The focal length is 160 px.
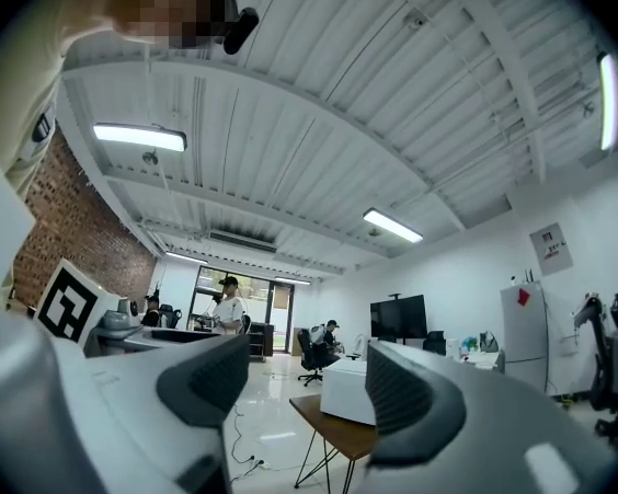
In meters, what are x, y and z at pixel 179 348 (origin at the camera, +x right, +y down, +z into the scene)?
(-0.054, 0.042, 0.051)

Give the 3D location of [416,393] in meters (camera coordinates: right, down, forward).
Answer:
(0.040, 0.053, 0.041)

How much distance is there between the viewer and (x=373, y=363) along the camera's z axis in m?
0.071

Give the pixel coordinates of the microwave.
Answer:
(346, 391)

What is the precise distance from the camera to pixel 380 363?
0.065m

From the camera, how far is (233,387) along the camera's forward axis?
0.202ft

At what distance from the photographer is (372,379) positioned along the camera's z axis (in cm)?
6.9

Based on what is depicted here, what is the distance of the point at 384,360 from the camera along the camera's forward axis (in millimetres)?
62

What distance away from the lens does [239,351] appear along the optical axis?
7.2 cm

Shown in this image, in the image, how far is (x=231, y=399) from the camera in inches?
2.28

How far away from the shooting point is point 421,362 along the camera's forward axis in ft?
0.165
